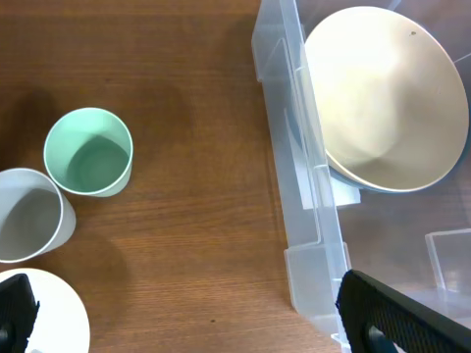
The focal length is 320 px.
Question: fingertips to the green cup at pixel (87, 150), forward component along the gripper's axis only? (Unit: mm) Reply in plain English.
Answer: Looking down the gripper's axis, the fingertips are behind the green cup at pixel (87, 150) by 254 millimetres.

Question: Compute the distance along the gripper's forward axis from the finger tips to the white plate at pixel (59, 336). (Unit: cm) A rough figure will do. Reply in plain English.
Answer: In the gripper's forward direction, the gap from the tips to the white plate at pixel (59, 336) measures 14 centimetres.

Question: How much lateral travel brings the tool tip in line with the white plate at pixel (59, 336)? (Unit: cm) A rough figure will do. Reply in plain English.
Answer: The lateral move that lines the hand up with the white plate at pixel (59, 336) is 13 centimetres left.

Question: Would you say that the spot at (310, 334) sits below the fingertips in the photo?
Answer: Yes.

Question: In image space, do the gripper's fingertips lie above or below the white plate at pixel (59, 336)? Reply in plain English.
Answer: The gripper's fingertips appear above the white plate at pixel (59, 336) in the 2D image.

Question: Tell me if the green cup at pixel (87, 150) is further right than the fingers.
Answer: no

